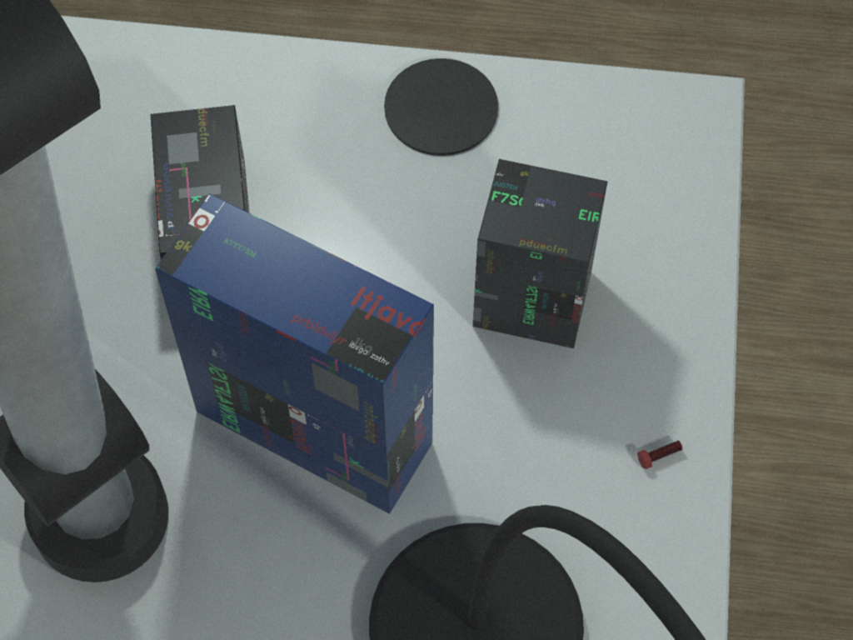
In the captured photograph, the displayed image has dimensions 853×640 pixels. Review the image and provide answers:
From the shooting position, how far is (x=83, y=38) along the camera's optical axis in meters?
1.386

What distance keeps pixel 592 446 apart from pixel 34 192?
0.629m

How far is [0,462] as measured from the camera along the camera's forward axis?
1.051 meters

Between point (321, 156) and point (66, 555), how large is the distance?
38.0cm

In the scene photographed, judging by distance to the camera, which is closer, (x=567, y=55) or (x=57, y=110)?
(x=57, y=110)

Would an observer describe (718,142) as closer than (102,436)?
No

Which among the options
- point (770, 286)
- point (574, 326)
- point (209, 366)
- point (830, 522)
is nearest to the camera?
point (209, 366)

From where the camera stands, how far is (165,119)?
1.258m

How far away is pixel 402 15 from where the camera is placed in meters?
2.321

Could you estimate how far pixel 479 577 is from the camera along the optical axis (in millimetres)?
1037

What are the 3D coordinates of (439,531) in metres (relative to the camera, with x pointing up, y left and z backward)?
(-0.146, -0.009, -1.174)

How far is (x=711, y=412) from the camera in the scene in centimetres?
123.3

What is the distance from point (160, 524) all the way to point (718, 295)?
44.8 centimetres

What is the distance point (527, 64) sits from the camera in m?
1.374

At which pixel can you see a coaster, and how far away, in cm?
(441,107), 135.0 cm

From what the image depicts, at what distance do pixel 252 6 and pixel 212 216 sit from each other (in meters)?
1.326

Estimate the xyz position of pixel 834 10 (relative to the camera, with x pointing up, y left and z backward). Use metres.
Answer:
(0.425, -0.560, -2.326)

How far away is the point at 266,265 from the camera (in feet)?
3.418
